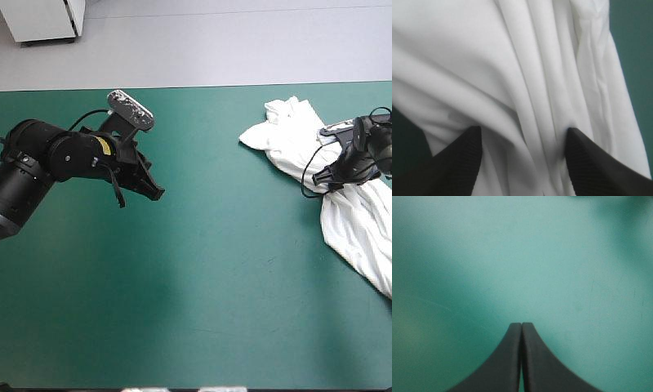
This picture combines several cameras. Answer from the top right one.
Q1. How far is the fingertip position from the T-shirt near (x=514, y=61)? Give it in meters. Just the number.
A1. 0.049

